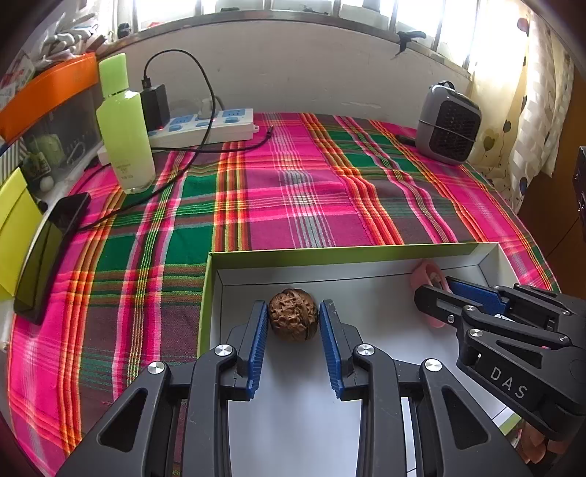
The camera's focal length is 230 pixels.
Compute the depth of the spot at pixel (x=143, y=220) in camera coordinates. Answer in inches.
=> 7.0 inches.
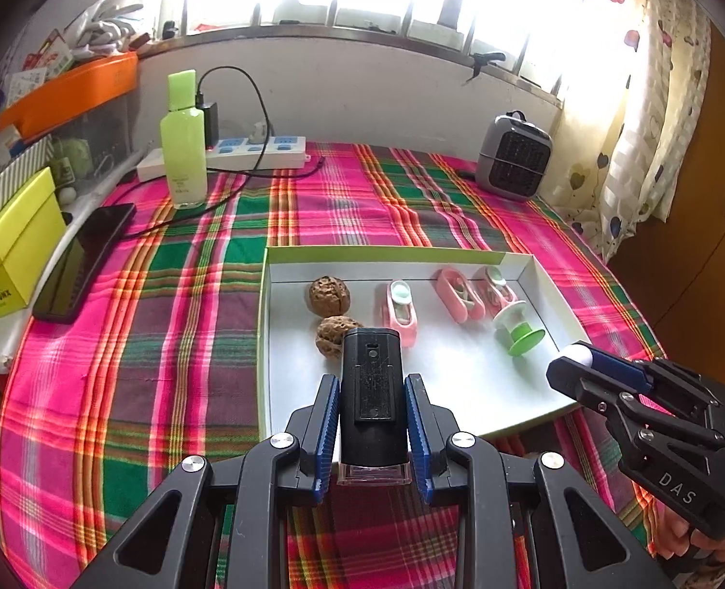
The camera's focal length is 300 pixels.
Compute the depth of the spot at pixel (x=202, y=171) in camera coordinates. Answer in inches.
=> 10.8 inches.
